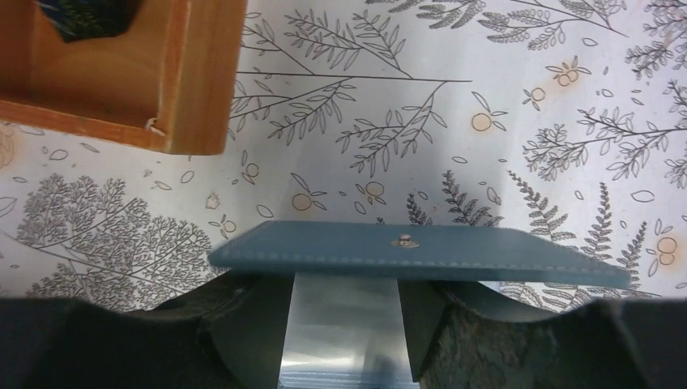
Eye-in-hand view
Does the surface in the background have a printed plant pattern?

Yes, it is printed with leafy branches and small round fruits.

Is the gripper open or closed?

The gripper is open, with a clear gap between its black fingers.

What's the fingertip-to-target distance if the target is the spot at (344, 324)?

1.7 in.

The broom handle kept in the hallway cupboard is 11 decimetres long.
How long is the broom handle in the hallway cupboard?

11 decimetres

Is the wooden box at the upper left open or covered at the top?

Open at the top

